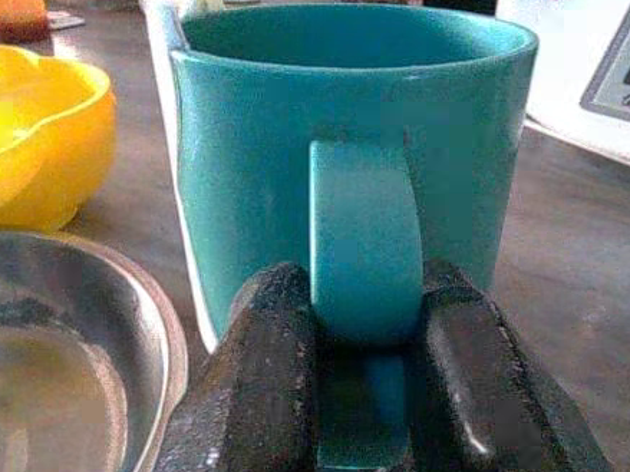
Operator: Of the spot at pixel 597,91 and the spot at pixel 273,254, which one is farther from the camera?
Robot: The spot at pixel 597,91
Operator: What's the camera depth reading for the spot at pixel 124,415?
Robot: 6.3 inches
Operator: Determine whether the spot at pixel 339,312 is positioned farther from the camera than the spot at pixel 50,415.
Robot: Nope
